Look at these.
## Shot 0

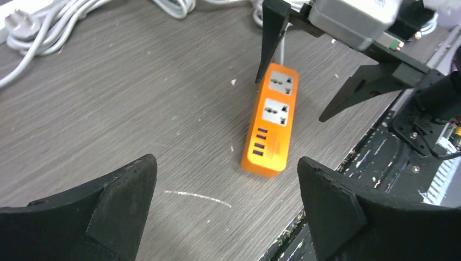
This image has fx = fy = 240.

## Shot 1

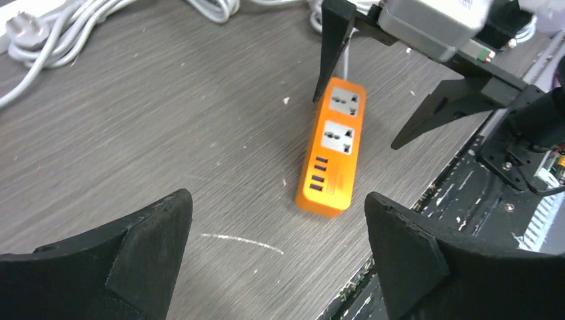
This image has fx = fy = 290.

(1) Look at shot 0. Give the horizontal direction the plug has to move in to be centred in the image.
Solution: Right.
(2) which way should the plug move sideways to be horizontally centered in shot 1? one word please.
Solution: Right.
